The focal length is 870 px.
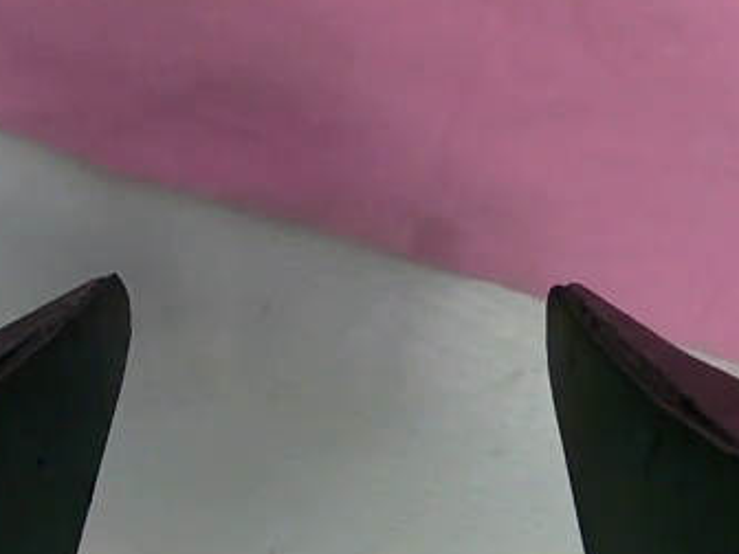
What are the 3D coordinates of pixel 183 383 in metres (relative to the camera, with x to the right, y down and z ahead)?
(-0.040, 0.023, 0.189)

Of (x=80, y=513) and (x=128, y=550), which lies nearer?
(x=80, y=513)

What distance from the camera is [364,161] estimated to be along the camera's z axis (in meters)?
0.178

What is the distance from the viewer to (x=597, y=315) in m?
0.123

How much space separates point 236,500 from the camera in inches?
8.10

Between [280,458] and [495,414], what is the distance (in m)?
0.054

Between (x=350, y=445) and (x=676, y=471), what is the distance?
0.417ft

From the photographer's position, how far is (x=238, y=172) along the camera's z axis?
17.1 cm

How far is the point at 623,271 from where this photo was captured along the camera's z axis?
8.21 inches

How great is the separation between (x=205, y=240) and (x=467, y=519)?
10.5cm

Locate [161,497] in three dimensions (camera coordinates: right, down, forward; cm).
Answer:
(-4.7, 4.9, 20.0)

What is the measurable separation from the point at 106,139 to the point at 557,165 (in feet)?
0.315

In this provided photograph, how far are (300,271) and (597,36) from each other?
0.265 feet

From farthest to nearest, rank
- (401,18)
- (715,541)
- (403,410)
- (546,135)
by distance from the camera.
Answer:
(403,410)
(546,135)
(401,18)
(715,541)

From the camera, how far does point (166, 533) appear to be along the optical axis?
0.204 m

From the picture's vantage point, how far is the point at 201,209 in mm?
173

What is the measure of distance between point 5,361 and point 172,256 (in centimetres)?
7.4

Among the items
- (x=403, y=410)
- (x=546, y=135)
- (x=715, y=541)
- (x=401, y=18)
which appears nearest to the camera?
(x=715, y=541)

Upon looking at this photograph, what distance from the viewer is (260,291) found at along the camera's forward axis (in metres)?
0.184

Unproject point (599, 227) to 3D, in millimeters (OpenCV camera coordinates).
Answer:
(53, -12, 201)

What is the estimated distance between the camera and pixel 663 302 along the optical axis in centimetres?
21.6

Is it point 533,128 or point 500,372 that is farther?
point 500,372

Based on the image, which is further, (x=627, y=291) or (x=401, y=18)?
(x=627, y=291)
